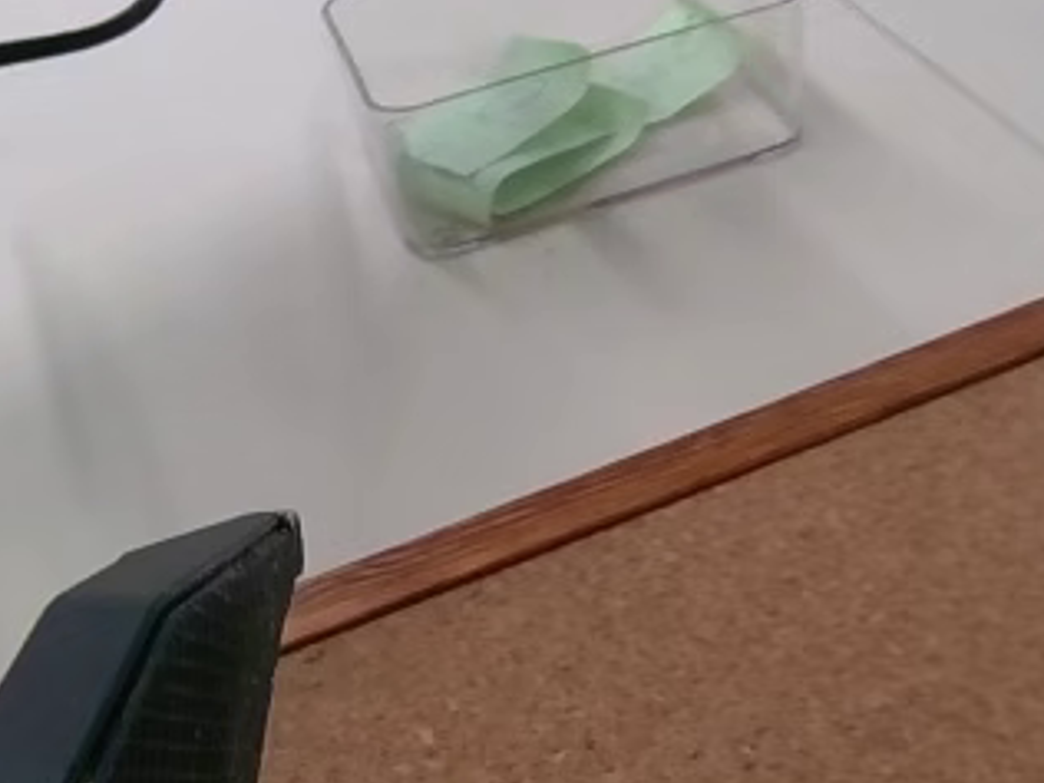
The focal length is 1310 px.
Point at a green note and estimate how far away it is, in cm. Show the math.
Pixel: (682, 54)
Edge pixels: (634, 93), (722, 24)
Size in the image = sqrt((722 - 634)^2 + (93 - 24)^2) = 112 px
Real size: about 3.6 cm
Depth = focal length * real size / size in the image = 1310 * 3.6 / 112 = 42.1 cm
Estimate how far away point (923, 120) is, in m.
0.432
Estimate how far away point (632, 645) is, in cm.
28.4
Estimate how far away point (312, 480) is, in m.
0.343
